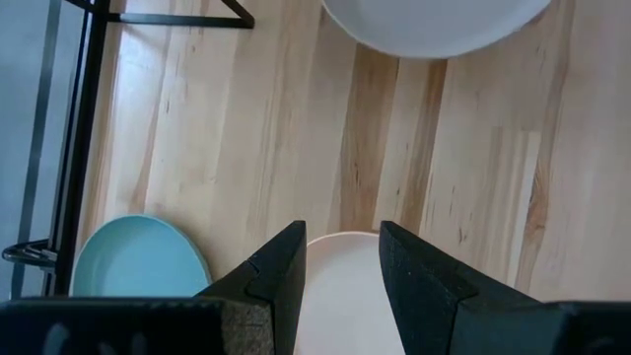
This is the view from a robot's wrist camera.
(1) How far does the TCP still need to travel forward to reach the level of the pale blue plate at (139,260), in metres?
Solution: 0.227 metres
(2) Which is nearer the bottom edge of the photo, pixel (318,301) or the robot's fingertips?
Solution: pixel (318,301)
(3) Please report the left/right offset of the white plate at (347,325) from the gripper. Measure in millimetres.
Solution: 20 millimetres right
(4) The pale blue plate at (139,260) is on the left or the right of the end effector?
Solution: left
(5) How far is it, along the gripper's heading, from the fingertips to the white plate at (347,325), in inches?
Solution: 6.1 inches
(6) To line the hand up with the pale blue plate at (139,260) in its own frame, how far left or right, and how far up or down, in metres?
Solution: 0.224 metres left, then 0.165 metres down
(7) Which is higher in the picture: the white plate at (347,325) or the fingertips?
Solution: the fingertips
